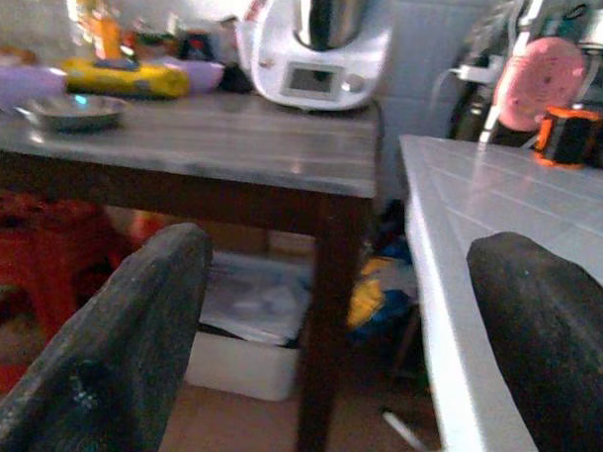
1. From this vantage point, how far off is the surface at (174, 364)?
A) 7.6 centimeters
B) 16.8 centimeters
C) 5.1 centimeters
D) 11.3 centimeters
A
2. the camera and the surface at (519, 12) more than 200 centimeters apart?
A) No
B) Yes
A
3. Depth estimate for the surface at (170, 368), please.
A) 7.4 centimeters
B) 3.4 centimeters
A
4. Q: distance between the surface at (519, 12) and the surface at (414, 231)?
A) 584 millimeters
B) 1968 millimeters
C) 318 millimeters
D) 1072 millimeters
A
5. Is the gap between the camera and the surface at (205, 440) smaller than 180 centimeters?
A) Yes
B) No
A
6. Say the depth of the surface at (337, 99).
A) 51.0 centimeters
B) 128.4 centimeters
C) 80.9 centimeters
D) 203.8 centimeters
C
